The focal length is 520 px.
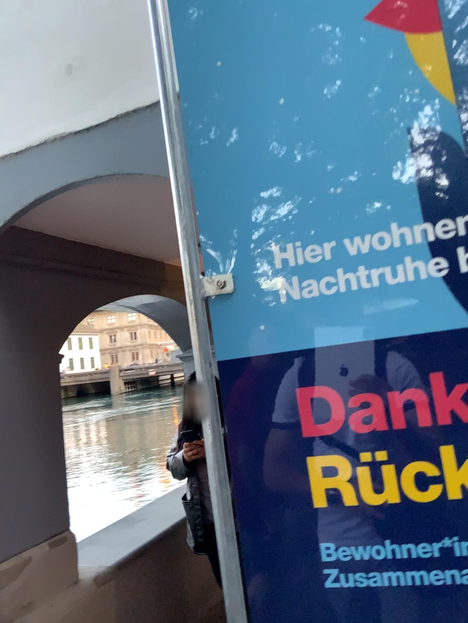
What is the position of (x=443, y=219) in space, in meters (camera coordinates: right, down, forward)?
(0.29, -0.12, 0.71)

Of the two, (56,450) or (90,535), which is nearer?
(56,450)

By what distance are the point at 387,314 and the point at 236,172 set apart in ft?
1.00

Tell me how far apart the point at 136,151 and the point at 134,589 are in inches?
76.7

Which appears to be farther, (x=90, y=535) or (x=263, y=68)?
(x=90, y=535)

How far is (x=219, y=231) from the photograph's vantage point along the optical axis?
79 cm

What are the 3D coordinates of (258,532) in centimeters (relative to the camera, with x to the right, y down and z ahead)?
(4, 33, 75)

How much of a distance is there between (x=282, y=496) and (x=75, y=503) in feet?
8.69

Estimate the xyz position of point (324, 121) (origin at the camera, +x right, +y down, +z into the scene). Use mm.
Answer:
(133, -267, 756)

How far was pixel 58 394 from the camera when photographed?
225 cm

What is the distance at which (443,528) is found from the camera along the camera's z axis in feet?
2.24

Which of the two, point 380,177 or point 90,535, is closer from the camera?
point 380,177

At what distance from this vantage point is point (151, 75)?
1622 millimetres

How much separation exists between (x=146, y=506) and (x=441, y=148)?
2.77 m

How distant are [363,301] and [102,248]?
2.08m

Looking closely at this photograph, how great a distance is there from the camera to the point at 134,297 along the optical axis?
280cm

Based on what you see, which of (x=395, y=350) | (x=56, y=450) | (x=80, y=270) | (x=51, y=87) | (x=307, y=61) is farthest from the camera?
(x=80, y=270)

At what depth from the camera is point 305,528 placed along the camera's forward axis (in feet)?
2.40

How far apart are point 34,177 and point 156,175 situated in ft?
1.62

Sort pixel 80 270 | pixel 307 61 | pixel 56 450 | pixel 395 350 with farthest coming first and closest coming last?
pixel 80 270 > pixel 56 450 > pixel 307 61 > pixel 395 350

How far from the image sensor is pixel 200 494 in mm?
2477

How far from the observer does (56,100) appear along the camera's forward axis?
1788 millimetres

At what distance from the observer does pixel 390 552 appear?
696mm
